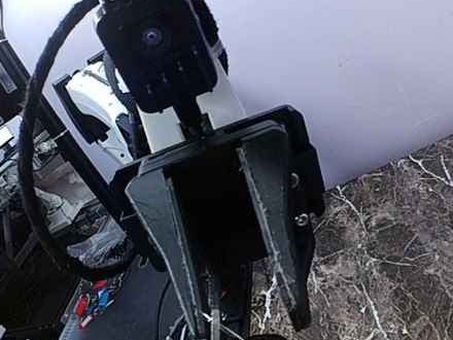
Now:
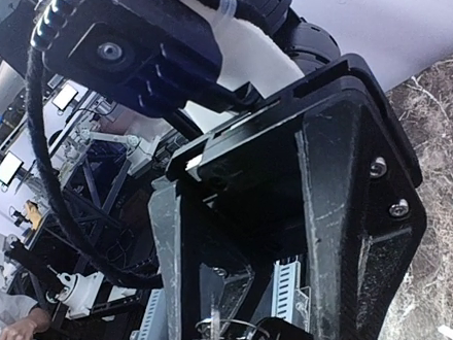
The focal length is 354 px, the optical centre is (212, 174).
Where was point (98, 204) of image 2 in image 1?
[11, 254]
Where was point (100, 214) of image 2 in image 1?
[11, 265]
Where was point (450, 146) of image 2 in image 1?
[364, 257]
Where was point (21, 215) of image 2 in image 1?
out of view
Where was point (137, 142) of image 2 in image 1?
[60, 203]
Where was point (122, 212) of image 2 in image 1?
[33, 268]
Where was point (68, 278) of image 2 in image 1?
out of view
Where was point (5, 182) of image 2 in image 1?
out of view
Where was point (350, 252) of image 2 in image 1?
on the gripper
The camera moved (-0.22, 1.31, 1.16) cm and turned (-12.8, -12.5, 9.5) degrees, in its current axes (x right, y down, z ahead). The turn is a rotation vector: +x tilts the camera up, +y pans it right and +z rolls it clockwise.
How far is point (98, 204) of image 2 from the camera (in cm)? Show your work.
Same point in image 1: (11, 254)
Lens distortion: too large to triangulate
Depth by eye ≈ 361.2 cm
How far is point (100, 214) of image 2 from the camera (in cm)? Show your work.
Same point in image 1: (11, 265)
Lens distortion: too large to triangulate
Depth by eye ≈ 343.4 cm
